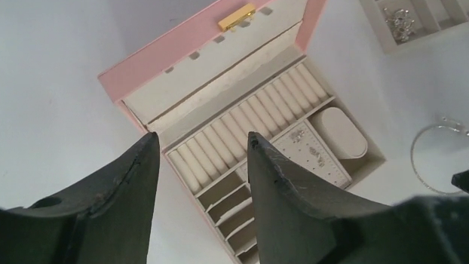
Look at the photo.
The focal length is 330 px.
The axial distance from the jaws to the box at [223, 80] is 18 cm.
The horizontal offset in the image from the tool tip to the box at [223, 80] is 2 cm right.
